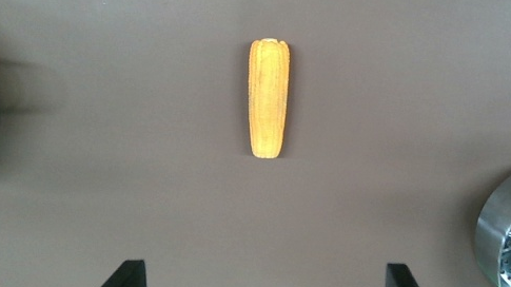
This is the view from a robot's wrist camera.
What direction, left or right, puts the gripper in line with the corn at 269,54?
Left.
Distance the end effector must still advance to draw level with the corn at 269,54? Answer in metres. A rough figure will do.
Approximately 0.35 metres.
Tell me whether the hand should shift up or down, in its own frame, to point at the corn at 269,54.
Up.
